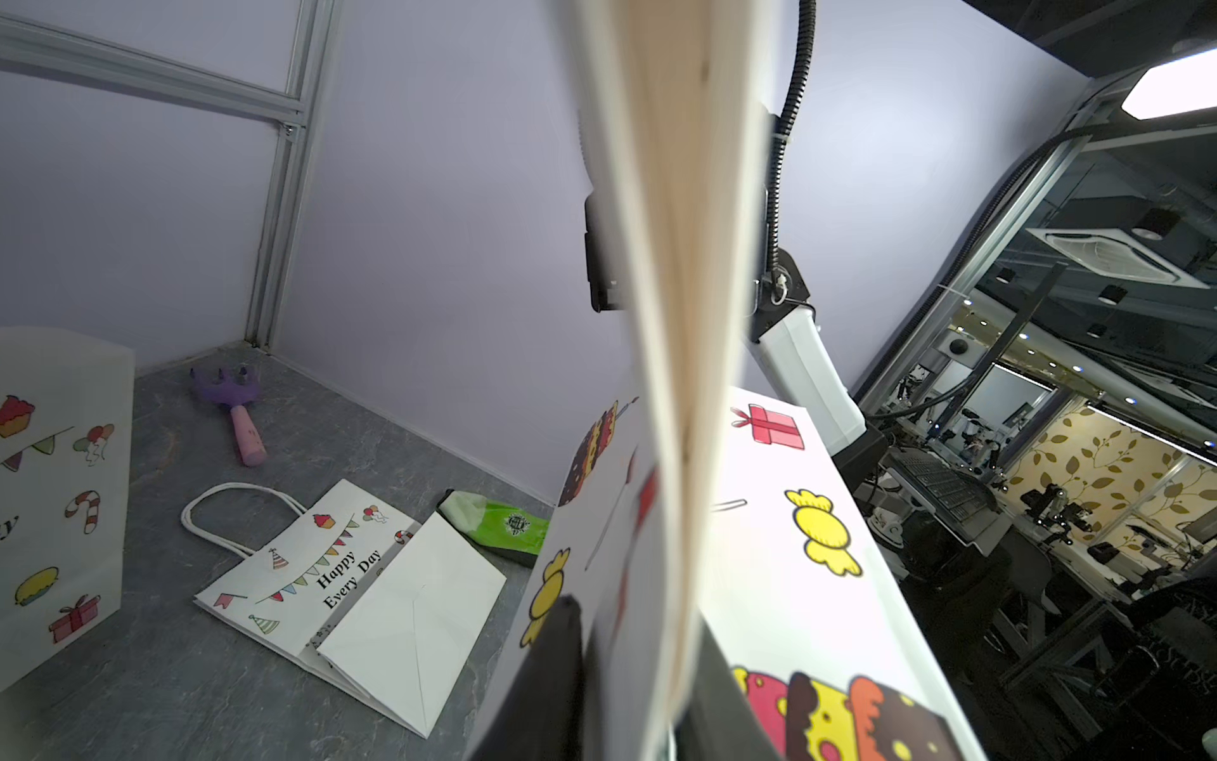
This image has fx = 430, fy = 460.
- the paper @ (399, 645)–the purple toy @ (234, 392) distance: 44.7cm
- the paper @ (399, 645) width estimate: 13.8cm
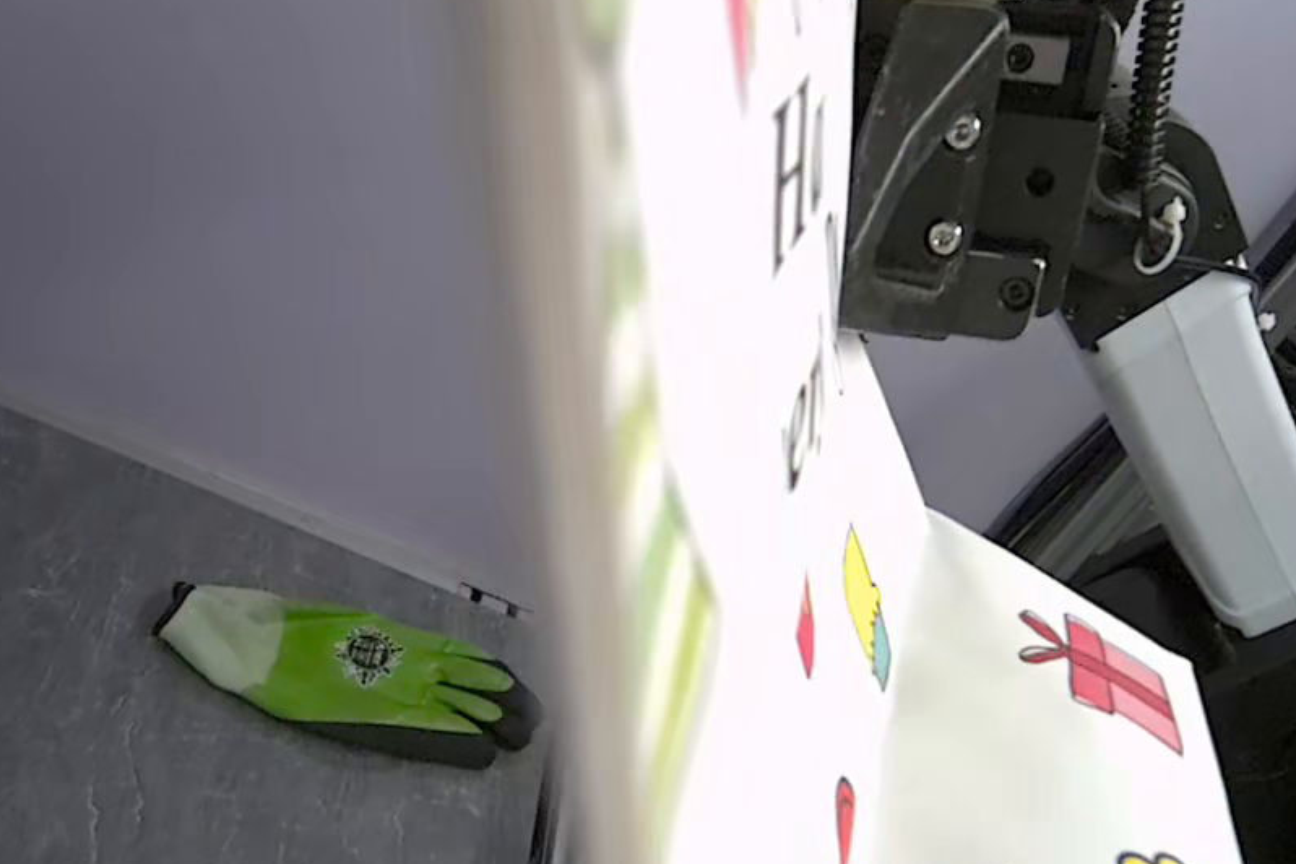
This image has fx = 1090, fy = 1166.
- the green glove width estimate: 8.0cm
